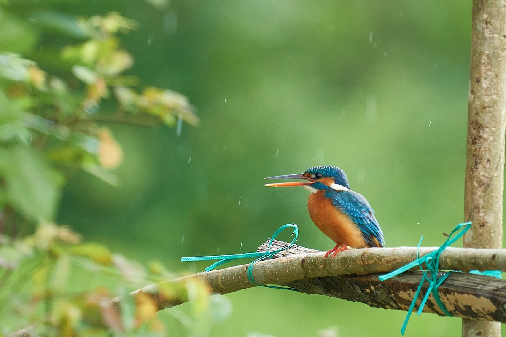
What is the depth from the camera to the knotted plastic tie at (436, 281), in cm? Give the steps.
Edges: (400, 332), (501, 271)
Real span across the view ~ 11.7 cm
Apparent span = sqrt((501 - 400)**2 + (332 - 271)**2) = 118 px
Focal length ~ 8380 px
Depth = focal length * real span / apparent span = 8380 * 11.7 / 118 = 830.9 cm
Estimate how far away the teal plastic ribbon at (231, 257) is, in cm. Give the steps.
Edges: (181, 260), (297, 225)
Real span across the view ~ 12.4 cm
Apparent span = sqrt((297 - 181)**2 + (260 - 225)**2) = 121 px
Depth = focal length * real span / apparent span = 8380 * 12.4 / 121 = 858.8 cm
